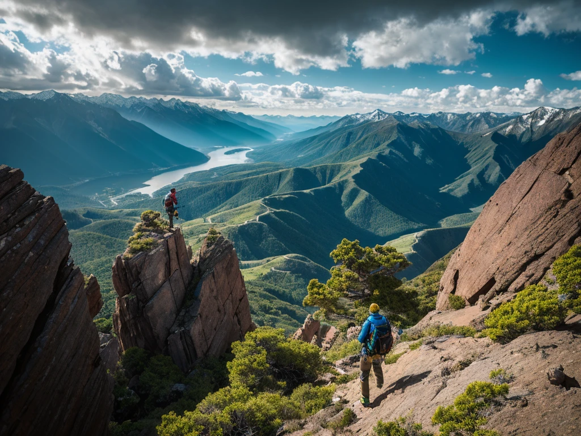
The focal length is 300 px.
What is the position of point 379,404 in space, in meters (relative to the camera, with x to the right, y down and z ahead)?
(4.10, 8.55, 13.66)

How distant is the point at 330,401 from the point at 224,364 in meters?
16.2

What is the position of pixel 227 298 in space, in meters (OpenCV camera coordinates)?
(-7.80, 9.99, 37.06)

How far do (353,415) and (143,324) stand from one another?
84.3ft

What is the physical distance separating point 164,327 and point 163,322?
61cm

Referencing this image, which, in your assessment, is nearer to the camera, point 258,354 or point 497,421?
point 497,421

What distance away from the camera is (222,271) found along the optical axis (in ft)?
120

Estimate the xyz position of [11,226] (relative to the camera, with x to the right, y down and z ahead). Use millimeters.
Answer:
(-14996, 473, 16016)

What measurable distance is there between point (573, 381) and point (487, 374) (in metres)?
2.73

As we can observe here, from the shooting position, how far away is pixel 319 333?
49938mm

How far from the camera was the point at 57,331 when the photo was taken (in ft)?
55.8

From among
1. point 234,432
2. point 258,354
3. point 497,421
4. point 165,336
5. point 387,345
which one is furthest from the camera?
point 165,336

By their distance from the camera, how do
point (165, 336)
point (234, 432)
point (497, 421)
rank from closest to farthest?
point (497, 421)
point (234, 432)
point (165, 336)

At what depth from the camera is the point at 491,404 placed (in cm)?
927

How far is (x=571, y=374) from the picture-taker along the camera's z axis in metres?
9.38

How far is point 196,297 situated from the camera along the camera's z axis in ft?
110

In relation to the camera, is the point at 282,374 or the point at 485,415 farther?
the point at 282,374

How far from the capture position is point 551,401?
8.55 meters

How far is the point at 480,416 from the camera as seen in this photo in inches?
355

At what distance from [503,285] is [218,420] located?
764 inches

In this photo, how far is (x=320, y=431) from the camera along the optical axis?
13.8 metres

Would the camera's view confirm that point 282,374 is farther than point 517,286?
Yes

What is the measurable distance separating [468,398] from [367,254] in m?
23.5
